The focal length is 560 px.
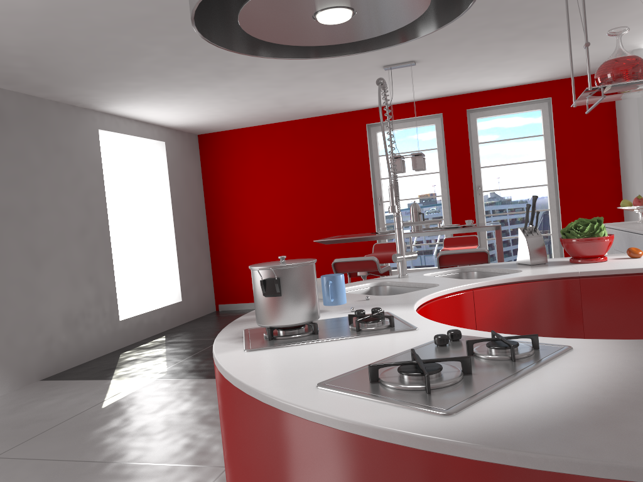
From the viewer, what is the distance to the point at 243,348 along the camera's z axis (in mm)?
1442

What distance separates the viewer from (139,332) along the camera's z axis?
6439mm

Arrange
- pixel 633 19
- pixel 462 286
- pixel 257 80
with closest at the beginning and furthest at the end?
pixel 462 286, pixel 633 19, pixel 257 80

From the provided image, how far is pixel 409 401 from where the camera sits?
90cm

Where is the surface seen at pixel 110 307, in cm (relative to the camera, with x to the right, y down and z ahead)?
(-227, 72, 598)

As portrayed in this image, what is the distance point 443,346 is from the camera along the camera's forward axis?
1.23 m

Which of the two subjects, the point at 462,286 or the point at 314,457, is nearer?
the point at 314,457

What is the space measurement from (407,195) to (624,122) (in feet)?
8.70

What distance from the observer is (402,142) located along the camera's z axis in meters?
7.42

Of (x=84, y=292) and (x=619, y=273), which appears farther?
(x=84, y=292)

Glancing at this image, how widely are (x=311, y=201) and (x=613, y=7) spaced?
435 centimetres

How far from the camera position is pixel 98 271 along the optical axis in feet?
19.2

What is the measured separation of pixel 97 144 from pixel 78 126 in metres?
0.31

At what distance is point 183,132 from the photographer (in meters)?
7.76

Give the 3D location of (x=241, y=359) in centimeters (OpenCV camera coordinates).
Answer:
(-19, 28, 131)

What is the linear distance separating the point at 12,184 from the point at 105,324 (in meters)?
1.76

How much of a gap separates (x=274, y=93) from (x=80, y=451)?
4091 millimetres

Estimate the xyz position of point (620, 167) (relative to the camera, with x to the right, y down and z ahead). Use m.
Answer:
(3.53, -0.86, 6.57)

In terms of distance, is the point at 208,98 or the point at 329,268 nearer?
the point at 208,98

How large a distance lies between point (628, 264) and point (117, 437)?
9.62 feet

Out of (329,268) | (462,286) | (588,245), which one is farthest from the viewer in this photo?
(329,268)

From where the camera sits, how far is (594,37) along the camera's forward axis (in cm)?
505

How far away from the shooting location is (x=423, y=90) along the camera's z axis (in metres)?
6.61
